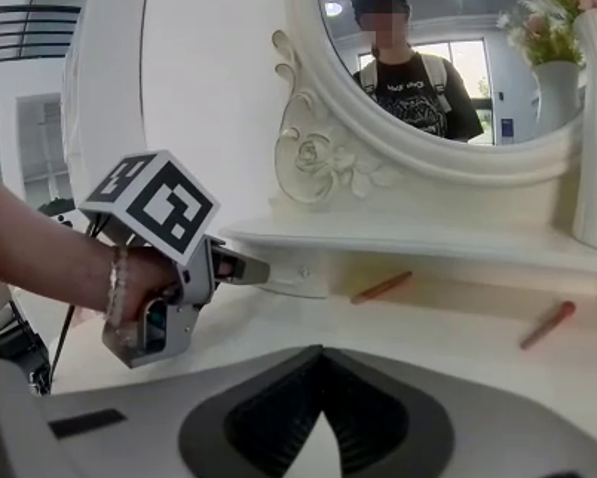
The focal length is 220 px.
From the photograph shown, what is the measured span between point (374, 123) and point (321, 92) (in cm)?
9.7

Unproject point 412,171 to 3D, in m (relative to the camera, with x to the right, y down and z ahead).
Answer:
(0.149, -0.091, 0.266)

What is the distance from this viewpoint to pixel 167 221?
151mm

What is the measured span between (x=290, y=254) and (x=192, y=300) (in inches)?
5.26

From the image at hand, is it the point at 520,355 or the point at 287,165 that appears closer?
the point at 520,355

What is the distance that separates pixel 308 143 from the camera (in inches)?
12.98

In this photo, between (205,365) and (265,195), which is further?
(265,195)

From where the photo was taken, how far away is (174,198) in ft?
0.513

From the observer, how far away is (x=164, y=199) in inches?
5.90

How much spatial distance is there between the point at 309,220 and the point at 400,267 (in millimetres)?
154

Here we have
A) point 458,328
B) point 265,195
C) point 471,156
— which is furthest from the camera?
point 265,195

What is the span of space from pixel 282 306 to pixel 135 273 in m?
0.174

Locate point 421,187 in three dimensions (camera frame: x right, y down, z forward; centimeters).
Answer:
(16.2, -7.0, 26.7)

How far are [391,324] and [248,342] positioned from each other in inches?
6.05

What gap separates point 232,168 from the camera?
497 mm

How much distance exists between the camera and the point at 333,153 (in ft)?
1.062

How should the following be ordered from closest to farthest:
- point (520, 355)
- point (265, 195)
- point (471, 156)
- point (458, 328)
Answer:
point (520, 355) < point (458, 328) < point (471, 156) < point (265, 195)

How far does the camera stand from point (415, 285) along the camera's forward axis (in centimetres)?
27.4

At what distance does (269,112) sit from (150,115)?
2.019 ft

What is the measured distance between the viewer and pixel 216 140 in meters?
0.506

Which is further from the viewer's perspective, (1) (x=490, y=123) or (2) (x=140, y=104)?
(2) (x=140, y=104)

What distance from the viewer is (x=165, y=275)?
0.171 metres

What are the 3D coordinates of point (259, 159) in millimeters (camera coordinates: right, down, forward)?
(-81, -158, 438)
